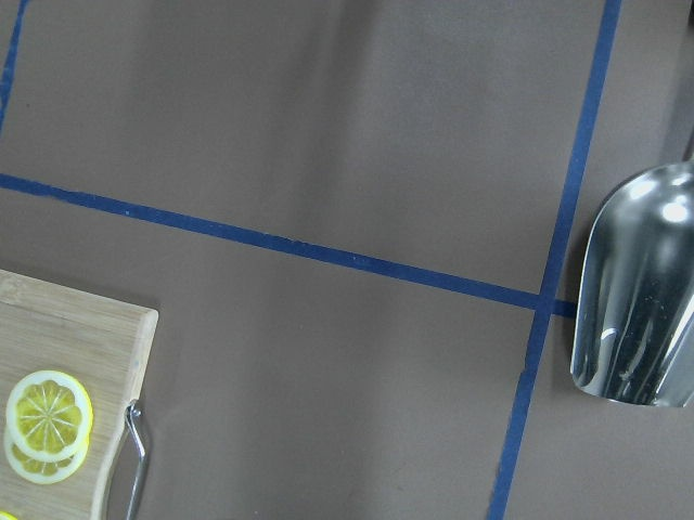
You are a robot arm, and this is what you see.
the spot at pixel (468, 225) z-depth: 32.6 cm
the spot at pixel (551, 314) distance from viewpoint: 32.0 cm
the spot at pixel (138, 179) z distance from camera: 34.8 cm
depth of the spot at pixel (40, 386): 32.5 cm
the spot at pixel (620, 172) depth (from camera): 31.7 cm
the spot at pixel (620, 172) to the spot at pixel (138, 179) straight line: 32.0 cm
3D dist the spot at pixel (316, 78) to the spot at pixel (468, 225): 14.2 cm
